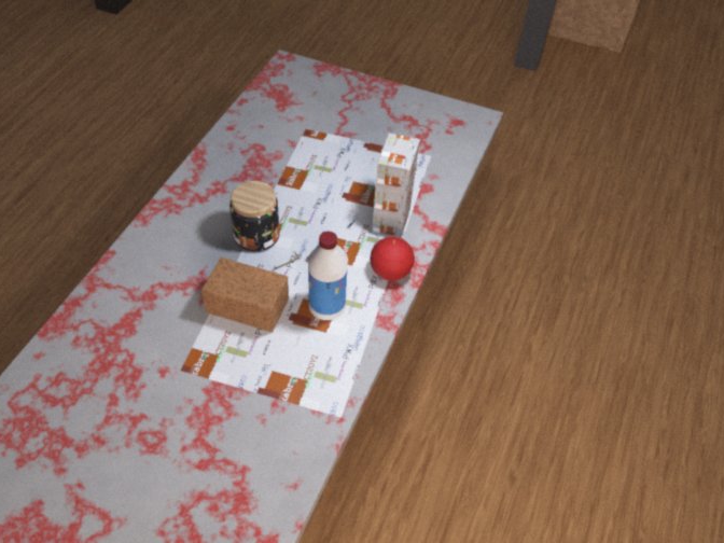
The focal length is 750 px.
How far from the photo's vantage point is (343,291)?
4.193 feet

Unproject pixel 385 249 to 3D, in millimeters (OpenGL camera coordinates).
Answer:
(41, 39, -1334)

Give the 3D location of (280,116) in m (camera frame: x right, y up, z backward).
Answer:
(-0.182, 0.346, -1.666)

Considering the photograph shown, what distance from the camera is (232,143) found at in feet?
5.261

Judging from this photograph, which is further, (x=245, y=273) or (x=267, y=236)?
(x=267, y=236)

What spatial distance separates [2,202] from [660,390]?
2.022 meters

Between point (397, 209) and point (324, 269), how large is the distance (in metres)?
0.236

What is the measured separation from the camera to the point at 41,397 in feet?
3.925

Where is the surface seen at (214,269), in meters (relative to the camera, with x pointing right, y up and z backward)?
(-0.257, 0.003, -1.295)

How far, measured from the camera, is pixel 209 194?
59.22 inches

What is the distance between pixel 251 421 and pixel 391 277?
1.184ft

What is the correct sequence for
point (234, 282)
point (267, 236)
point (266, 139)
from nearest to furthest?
1. point (234, 282)
2. point (267, 236)
3. point (266, 139)

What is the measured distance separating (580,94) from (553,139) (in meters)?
0.291

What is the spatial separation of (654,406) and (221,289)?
49.34 inches

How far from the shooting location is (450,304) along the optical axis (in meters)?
2.145

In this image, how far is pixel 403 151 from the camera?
1.330 metres

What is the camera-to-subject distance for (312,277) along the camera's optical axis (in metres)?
1.243

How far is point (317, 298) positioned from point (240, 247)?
22.2 cm

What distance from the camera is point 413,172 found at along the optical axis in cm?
137.5

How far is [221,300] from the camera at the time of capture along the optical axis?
4.166 ft

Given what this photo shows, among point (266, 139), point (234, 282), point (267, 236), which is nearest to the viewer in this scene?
point (234, 282)
